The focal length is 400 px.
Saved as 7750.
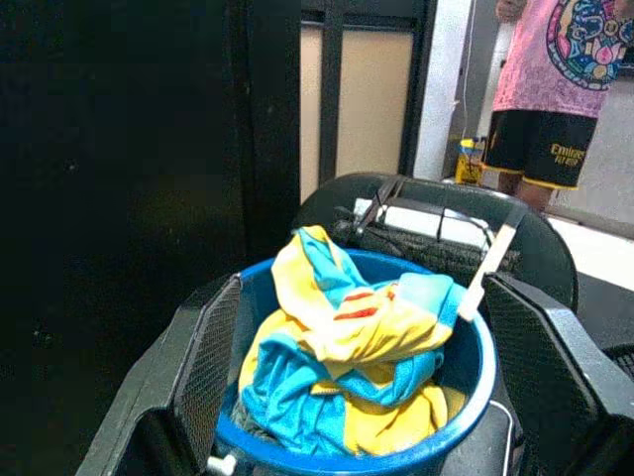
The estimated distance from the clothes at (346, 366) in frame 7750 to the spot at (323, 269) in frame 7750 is 12.4 cm.
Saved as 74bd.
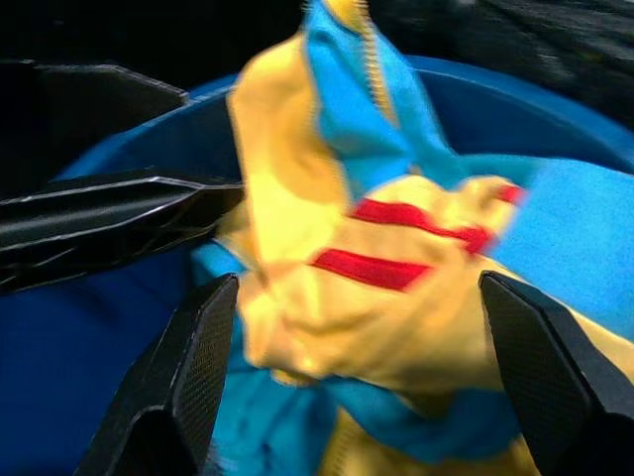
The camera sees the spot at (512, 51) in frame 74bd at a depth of 18.7 cm.
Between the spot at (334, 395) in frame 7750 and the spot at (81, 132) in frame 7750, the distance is 38.1 cm.
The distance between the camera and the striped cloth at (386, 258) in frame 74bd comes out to 13.5 cm.
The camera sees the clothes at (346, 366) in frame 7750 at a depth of 42.8 cm.
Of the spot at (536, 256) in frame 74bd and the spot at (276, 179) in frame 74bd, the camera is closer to the spot at (536, 256) in frame 74bd.
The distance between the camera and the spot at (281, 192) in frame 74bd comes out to 20.3 cm.
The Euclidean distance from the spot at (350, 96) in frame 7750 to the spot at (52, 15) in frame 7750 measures 76.5 cm.
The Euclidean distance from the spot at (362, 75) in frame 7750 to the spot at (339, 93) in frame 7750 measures 9.0 cm.
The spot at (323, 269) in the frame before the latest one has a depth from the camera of 50.2 cm.
